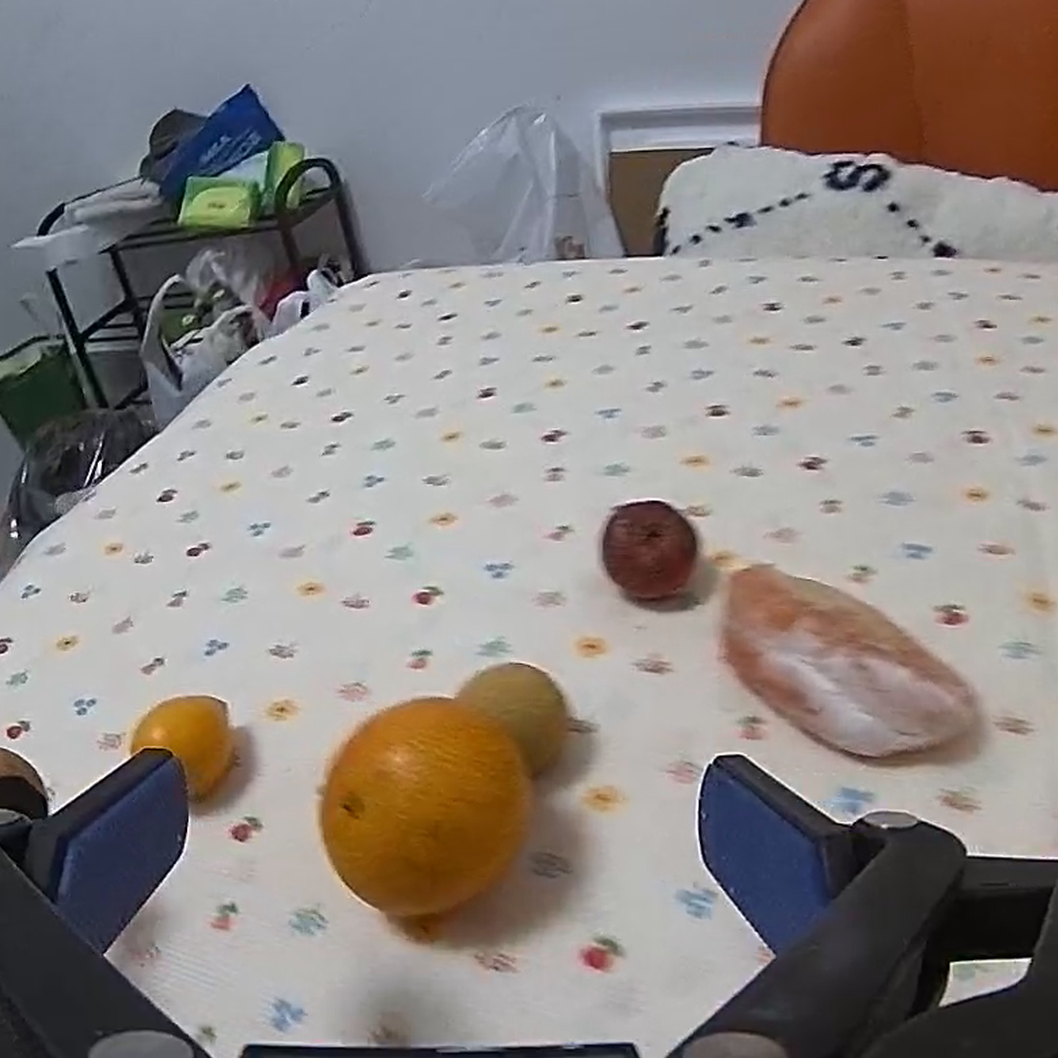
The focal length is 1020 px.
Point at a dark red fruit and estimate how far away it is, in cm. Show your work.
Position in the image: (649, 543)
Opposite edges: (649, 501), (649, 601)
Size in the image = 601 - 501 = 100 px
Physical size: about 2.6 cm
Depth = focal length * physical size / size in the image = 1020 * 2.6 / 100 = 26.5 cm
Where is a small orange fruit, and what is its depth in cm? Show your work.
Position in the image: (429, 794)
Opposite edges: (335, 869), (513, 742)
Size in the image = sqrt((513 - 335)^2 + (869 - 742)^2) = 219 px
Physical size: about 4.2 cm
Depth = focal length * physical size / size in the image = 1020 * 4.2 / 219 = 19.6 cm
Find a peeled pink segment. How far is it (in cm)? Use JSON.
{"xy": [806, 647], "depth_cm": 20.9}
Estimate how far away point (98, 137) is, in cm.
199.3
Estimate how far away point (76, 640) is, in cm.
30.3
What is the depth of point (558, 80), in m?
1.599
